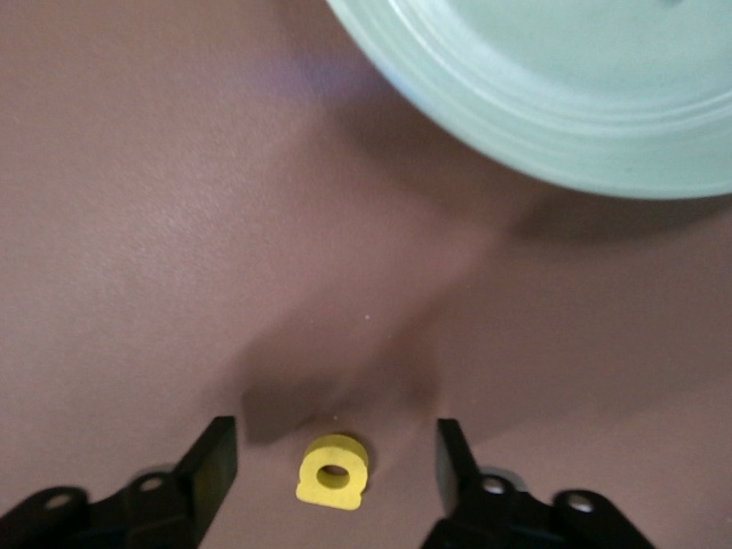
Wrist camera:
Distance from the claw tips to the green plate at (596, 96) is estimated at 14.0 cm.
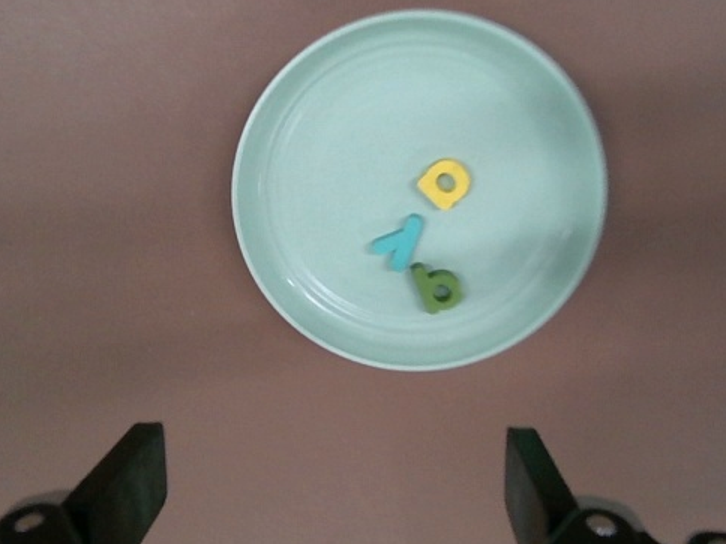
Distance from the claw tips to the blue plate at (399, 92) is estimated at 19.8 cm.
